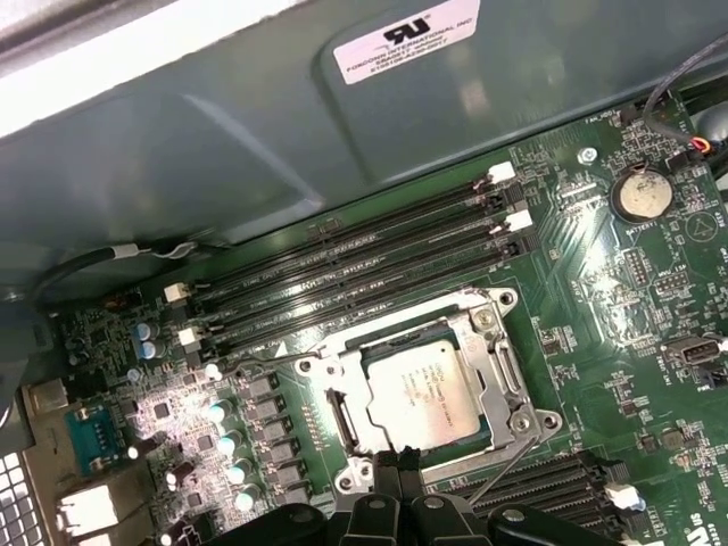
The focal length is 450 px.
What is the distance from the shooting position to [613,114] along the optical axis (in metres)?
0.190

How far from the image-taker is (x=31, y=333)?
17.6 centimetres

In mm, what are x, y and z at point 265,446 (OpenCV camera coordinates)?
(-45, 77, 207)

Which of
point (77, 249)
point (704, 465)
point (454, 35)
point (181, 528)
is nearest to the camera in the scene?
point (454, 35)

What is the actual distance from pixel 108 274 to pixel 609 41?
0.201 metres

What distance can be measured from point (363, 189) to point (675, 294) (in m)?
0.138

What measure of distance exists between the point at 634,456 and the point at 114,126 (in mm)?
218

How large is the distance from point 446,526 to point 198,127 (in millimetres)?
107

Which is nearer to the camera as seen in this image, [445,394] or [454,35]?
[454,35]

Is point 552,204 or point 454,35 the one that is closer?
point 454,35

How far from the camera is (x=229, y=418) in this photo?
21.0 cm

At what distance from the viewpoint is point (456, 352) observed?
191 mm

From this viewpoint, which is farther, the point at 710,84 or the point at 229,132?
the point at 710,84

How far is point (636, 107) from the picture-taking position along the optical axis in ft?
0.599

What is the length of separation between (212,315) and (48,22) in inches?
6.32

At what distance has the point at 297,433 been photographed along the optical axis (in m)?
0.206

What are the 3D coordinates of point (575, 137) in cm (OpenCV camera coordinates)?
(9.1, -6.1, 19.2)

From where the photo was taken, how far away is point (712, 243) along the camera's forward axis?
0.606 ft

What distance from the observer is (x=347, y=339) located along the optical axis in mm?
202

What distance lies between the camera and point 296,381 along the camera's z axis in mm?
206

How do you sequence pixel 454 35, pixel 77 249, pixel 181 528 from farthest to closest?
1. pixel 181 528
2. pixel 77 249
3. pixel 454 35

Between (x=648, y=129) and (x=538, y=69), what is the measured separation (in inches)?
3.56

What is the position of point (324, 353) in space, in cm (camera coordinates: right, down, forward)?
(-1.7, 3.3, 20.3)
